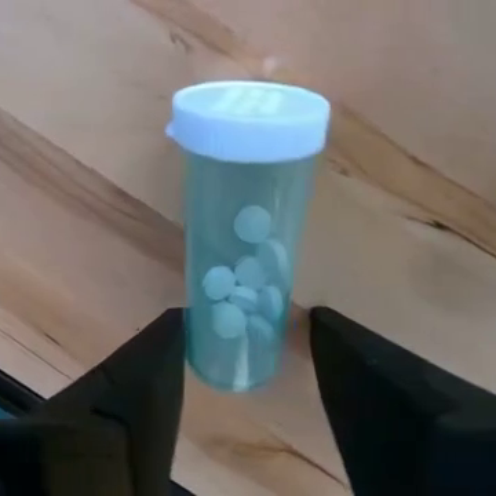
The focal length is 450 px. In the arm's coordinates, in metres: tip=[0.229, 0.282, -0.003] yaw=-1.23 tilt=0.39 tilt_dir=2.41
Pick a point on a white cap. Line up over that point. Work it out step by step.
White cap: at (250, 116)
Spot straight below the gripper: (256, 323)
Error right in the image ~ -0.001 m
Error up in the image ~ 0.053 m
Image right, in the arm's axes = (cos(yaw), sin(yaw)) = (cos(-1.23), sin(-1.23)) = (0.334, -0.942)
Image up, in the arm's axes = (-sin(yaw), cos(yaw)) = (0.942, 0.334)
Move = error right * image right + error up * image up = -0.001 * (0.334, -0.942) + 0.053 * (0.942, 0.334) = (0.050, 0.019) m
New position = tip + move = (0.229, 0.282) + (0.050, 0.019) = (0.279, 0.301) m
Length of the move = sqrt(0.050**2 + 0.019**2) = 0.053 m
Lined up before the move (within 0.02 m)? 0.053 >= 0.02, so no
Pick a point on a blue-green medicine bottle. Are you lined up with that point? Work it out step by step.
Blue-green medicine bottle: at (247, 248)
Spot straight below the gripper: (256, 323)
Error right in the image ~ -0.001 m
Error up in the image ~ 0.027 m
Image right, in the arm's axes = (cos(yaw), sin(yaw)) = (cos(-1.23), sin(-1.23)) = (0.334, -0.942)
Image up, in the arm's axes = (-sin(yaw), cos(yaw)) = (0.942, 0.334)
Move = error right * image right + error up * image up = -0.001 * (0.334, -0.942) + 0.027 * (0.942, 0.334) = (0.025, 0.010) m
New position = tip + move = (0.229, 0.282) + (0.025, 0.010) = (0.254, 0.292) m
Length of the move = sqrt(0.025**2 + 0.010**2) = 0.027 m
Lined up (within 0.02 m)? 0.027 >= 0.02, so no
